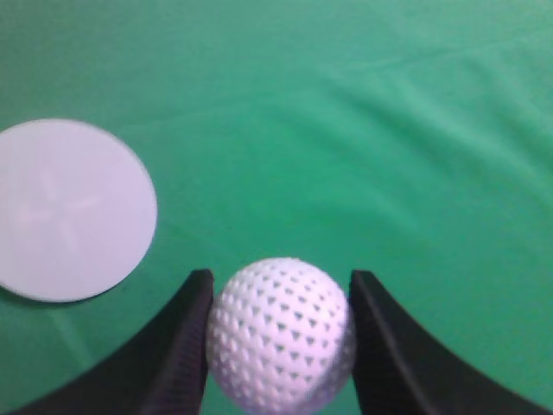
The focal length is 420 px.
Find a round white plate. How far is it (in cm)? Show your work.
Position in the image: (79, 207)
Endpoints: (78, 122), (78, 299)
Apparent size = 299 − 122 = 177 px
Real size ≈ 11.4 cm
Distance = focal length × real size ÷ apparent size = 420 × 11.4 ÷ 177 = 27.1 cm
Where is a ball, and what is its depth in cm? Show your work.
Position in the image: (281, 339)
Endpoints: (206, 336), (354, 336)
Apparent size = 354 − 206 = 148 px
Real size ≈ 3.5 cm
Distance = focal length × real size ÷ apparent size = 420 × 3.5 ÷ 148 = 9.9 cm
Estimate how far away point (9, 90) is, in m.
0.280
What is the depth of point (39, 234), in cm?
27.5
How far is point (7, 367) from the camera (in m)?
0.285
